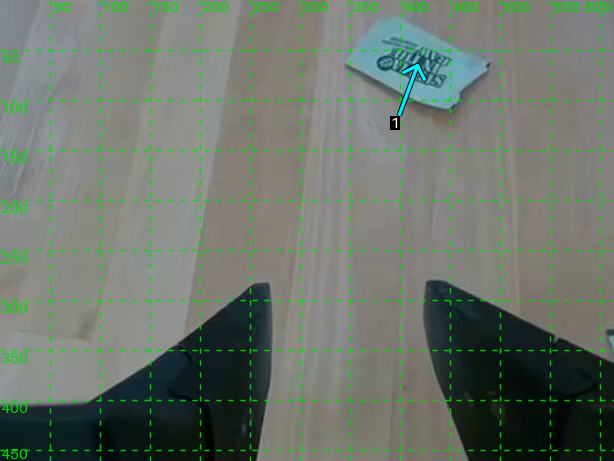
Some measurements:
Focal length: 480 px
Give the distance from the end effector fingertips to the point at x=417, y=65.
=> 15.2 cm.
